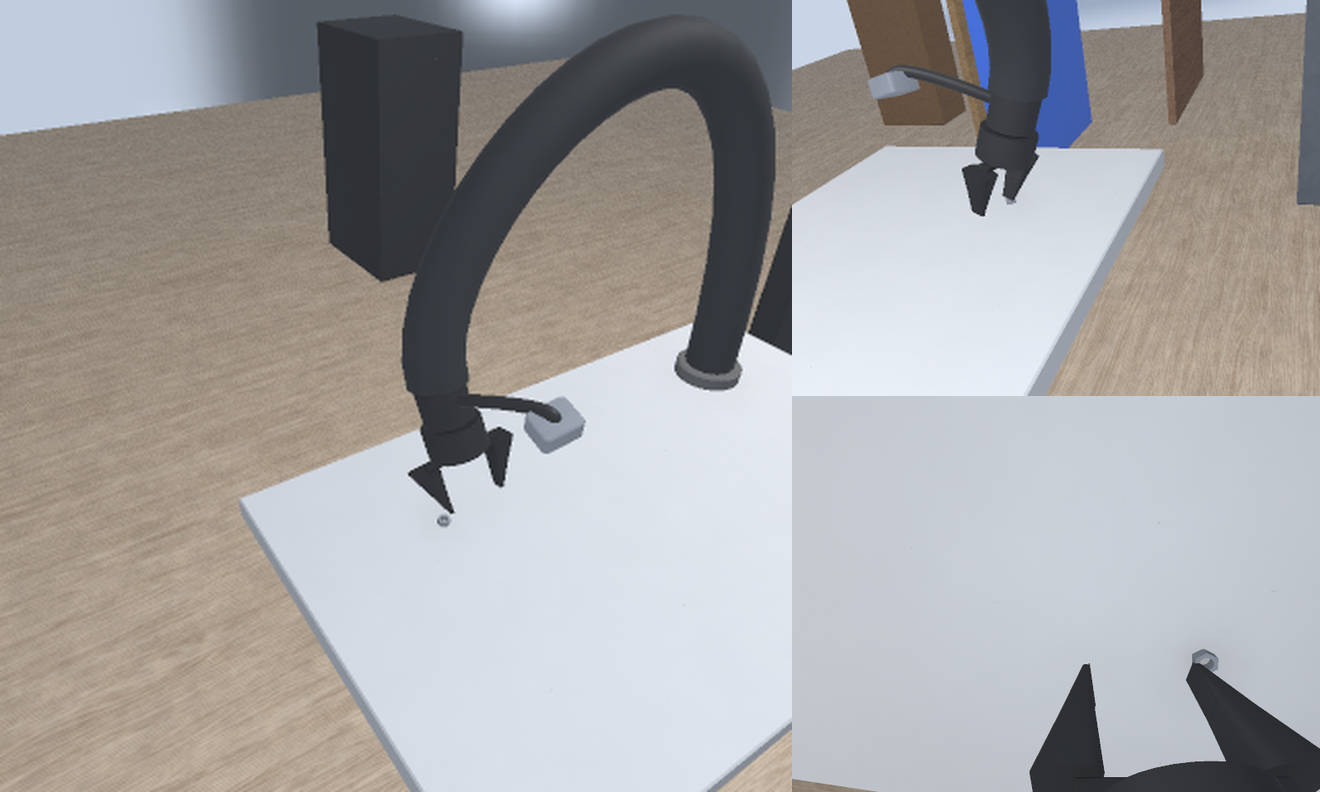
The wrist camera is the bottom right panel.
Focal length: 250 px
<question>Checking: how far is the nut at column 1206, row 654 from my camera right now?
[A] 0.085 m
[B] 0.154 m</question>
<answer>B</answer>
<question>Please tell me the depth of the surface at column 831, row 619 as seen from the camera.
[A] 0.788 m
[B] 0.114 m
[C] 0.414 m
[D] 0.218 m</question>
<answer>D</answer>
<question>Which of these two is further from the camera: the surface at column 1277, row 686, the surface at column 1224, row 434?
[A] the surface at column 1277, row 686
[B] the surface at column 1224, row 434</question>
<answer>A</answer>
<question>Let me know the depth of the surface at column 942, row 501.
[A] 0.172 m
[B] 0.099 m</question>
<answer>A</answer>
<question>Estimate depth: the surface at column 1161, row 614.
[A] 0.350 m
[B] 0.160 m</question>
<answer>B</answer>
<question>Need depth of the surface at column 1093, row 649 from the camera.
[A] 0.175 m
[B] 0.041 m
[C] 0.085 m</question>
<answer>A</answer>
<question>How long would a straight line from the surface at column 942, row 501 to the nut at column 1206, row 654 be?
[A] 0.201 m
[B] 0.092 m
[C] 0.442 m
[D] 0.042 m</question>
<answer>A</answer>
